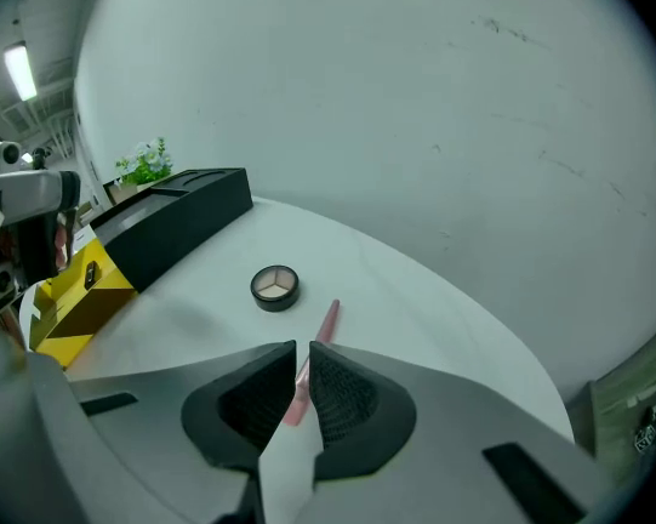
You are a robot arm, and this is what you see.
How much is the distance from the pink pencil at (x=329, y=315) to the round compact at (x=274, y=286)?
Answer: Approximately 6.0 cm
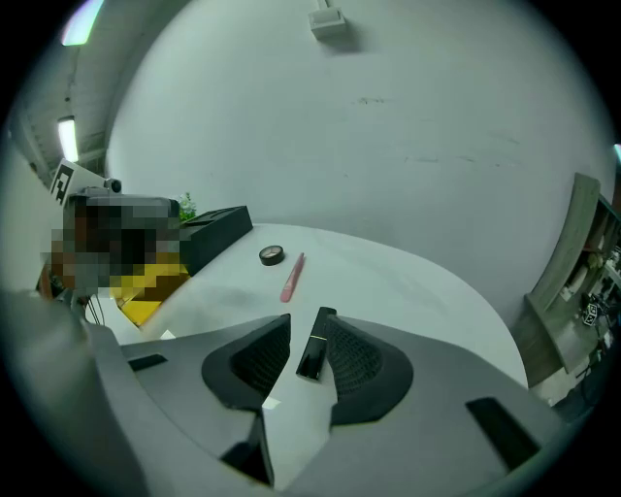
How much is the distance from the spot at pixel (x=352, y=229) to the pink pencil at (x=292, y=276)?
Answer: Approximately 27.7 cm
